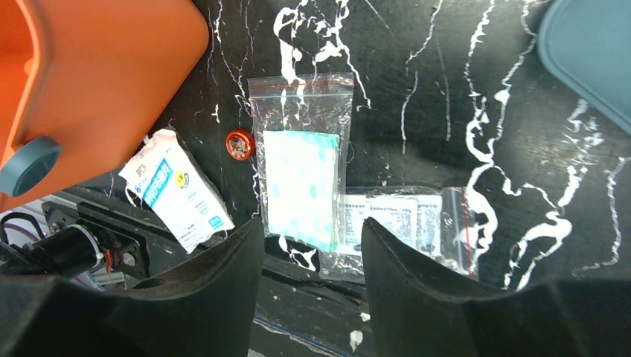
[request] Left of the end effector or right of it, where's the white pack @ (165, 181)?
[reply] left
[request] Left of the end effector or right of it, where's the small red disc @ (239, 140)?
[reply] left
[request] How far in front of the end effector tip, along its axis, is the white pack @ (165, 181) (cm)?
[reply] 11.7 centimeters
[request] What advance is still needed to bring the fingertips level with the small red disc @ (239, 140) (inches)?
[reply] 4.6 inches
